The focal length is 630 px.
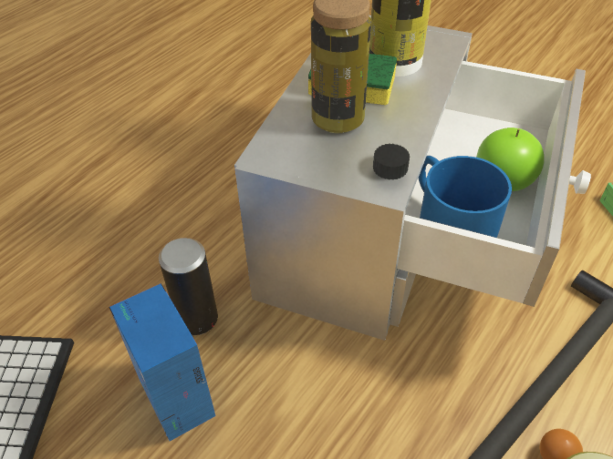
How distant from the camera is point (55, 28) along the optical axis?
1310mm

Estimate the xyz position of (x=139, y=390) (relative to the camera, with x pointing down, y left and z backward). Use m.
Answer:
(0.191, 0.199, -0.746)

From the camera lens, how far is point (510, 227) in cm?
74.7

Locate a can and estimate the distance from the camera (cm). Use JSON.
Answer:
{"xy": [189, 283], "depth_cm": 71.5}

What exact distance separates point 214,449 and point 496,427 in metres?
0.31

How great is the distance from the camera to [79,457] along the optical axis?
0.69 metres

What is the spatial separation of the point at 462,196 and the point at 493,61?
563mm

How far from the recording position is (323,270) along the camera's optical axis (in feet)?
2.40

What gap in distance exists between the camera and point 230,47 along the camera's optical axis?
1251 millimetres

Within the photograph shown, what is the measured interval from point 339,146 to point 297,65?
1.871ft

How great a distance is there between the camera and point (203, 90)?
3.785 ft

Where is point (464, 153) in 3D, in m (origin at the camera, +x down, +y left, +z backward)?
(-0.101, -0.211, -0.837)

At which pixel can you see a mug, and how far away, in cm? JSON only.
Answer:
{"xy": [464, 193], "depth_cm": 74.6}

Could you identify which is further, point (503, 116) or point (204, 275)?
point (503, 116)

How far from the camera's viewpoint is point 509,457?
2.251ft

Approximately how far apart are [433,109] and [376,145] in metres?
0.09

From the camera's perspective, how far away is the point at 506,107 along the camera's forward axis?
2.839ft

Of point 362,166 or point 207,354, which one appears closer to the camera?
point 362,166

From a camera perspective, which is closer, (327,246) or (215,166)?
(327,246)

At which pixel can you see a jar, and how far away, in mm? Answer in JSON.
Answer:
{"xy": [339, 63], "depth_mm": 626}
